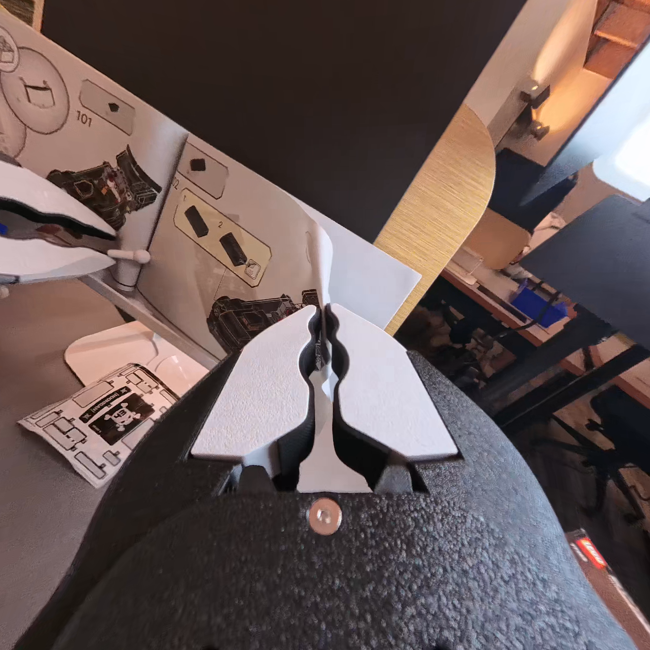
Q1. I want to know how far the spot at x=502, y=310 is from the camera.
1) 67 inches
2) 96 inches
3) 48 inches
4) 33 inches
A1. 3) 48 inches

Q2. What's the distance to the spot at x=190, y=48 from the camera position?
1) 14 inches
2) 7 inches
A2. 2) 7 inches

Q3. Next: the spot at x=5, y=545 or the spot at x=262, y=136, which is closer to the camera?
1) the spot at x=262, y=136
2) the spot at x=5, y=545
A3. 1) the spot at x=262, y=136

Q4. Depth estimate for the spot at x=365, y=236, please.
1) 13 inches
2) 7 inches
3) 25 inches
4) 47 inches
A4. 2) 7 inches

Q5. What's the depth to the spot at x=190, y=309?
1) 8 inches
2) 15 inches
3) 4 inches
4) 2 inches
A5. 1) 8 inches

